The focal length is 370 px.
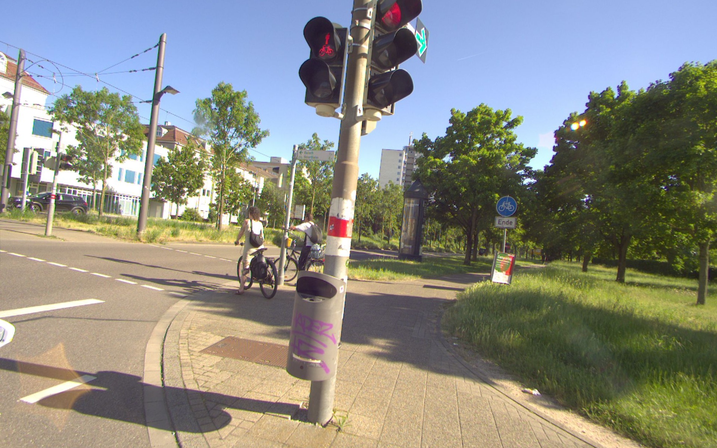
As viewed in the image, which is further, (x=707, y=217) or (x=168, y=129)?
(x=168, y=129)

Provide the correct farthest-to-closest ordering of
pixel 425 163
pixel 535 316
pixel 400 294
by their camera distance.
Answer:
pixel 425 163
pixel 400 294
pixel 535 316

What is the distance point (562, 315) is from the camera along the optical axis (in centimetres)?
694

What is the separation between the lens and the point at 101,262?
927cm

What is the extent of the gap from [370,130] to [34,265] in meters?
8.58

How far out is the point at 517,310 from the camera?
24.2ft

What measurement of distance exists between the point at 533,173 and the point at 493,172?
3.61m

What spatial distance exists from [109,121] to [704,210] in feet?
98.3

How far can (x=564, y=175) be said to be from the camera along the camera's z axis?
80.9 feet

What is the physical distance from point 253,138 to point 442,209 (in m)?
14.3

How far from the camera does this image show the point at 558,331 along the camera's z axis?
5895 mm

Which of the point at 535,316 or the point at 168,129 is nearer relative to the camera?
the point at 535,316

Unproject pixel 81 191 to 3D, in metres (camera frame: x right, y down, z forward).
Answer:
(-35.24, -5.21, 46.71)

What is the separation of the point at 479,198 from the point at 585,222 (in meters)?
7.14

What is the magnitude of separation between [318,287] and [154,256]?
5.97 metres

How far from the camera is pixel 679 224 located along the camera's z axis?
1705cm

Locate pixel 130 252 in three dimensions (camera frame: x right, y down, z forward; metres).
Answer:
(-7.44, 0.57, 11.95)

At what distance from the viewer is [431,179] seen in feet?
77.6

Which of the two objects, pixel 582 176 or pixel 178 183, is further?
pixel 178 183

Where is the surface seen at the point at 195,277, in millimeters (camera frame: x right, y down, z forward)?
(-4006, 1033, 8978)

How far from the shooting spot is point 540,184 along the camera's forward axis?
1102 inches

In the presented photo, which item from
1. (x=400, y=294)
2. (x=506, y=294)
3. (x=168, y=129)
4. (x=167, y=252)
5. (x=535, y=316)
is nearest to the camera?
(x=535, y=316)

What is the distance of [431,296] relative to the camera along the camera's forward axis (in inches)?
379
